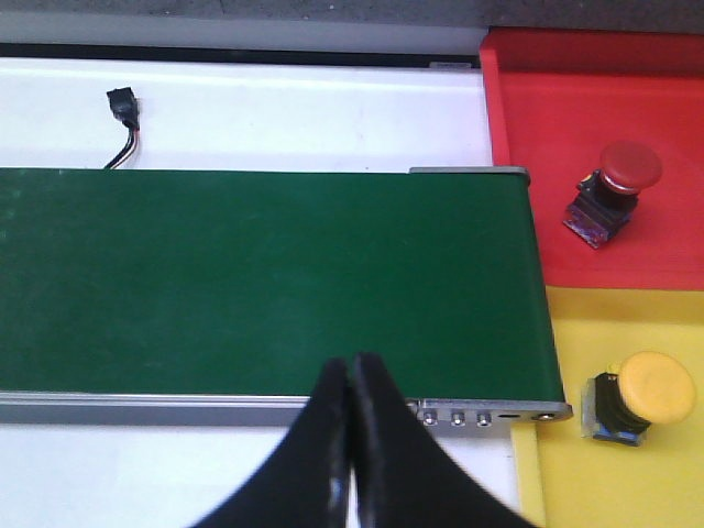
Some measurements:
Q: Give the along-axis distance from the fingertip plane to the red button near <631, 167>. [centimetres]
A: 24.7
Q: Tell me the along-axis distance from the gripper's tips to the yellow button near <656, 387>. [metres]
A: 0.138
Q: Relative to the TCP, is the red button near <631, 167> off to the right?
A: Yes.
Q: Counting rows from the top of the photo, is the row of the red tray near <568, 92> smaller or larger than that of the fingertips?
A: Smaller.
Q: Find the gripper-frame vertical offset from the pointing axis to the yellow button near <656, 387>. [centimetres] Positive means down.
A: 9.1
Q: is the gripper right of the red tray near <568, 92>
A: No.
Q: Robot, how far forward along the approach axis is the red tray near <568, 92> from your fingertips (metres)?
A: 0.407
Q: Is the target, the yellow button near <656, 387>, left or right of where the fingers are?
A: right
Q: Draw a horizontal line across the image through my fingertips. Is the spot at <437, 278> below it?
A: No.
